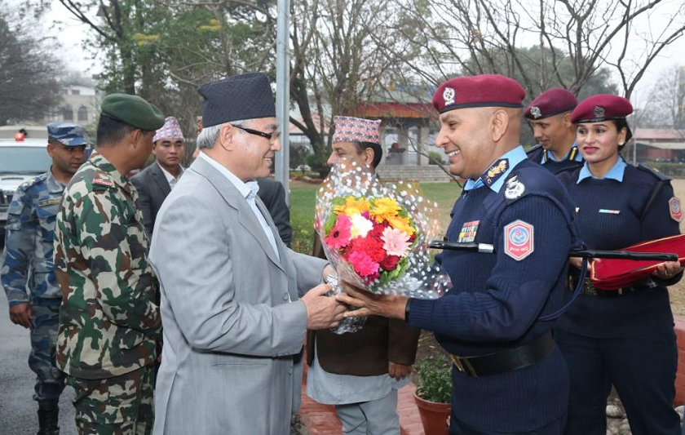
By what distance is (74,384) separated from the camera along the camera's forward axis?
3398mm

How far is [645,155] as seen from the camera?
2269 inches

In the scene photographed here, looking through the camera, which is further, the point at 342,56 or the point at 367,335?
the point at 342,56

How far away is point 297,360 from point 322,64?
7.95m

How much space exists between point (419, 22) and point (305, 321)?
165 inches

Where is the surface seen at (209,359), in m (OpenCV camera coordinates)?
(-0.54, 0.57, 2.49)

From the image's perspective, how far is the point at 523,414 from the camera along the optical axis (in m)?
2.42

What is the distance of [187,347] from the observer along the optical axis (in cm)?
252

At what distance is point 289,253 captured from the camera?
10.6ft

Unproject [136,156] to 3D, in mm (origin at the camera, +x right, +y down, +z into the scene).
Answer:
(-1227, -364, 3684)

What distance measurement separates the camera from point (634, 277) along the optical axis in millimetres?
3332

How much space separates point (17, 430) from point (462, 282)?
419 cm

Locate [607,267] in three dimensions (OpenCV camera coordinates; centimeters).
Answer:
(146, 27, 340)

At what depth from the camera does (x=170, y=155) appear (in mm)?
5992

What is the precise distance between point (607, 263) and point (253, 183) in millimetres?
2011

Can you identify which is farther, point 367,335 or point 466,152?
point 367,335

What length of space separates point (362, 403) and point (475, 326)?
152cm

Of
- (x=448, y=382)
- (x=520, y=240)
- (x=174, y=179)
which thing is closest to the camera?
(x=520, y=240)

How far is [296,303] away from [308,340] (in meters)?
1.26

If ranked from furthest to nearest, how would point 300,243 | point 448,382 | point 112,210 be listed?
point 300,243, point 448,382, point 112,210

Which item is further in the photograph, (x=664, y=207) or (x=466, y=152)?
(x=664, y=207)

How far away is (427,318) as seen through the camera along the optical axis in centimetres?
235

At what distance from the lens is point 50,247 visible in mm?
4652
